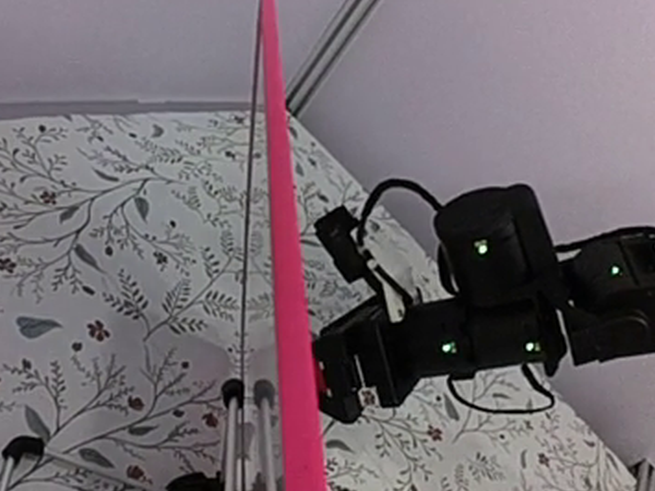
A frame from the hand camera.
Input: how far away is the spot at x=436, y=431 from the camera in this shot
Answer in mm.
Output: roughly 563mm
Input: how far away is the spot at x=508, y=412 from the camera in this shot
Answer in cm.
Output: roughly 63.4cm
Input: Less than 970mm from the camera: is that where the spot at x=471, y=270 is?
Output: yes
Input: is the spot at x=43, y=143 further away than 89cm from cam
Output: no
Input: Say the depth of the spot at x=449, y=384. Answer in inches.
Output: roughly 22.5in
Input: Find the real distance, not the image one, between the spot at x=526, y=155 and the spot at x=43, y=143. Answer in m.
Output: roughly 0.580m
